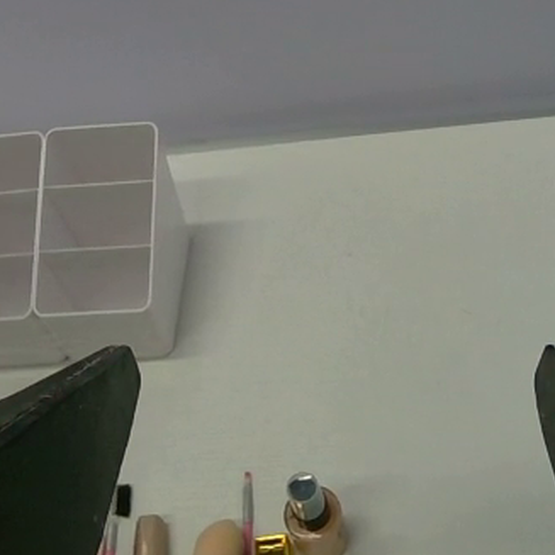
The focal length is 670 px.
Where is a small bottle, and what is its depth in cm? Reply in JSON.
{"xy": [313, 508], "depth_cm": 38.8}
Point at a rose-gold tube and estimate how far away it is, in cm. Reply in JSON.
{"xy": [151, 533], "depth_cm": 45.5}
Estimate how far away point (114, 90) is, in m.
0.706
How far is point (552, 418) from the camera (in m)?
0.137
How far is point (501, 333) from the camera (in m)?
0.546
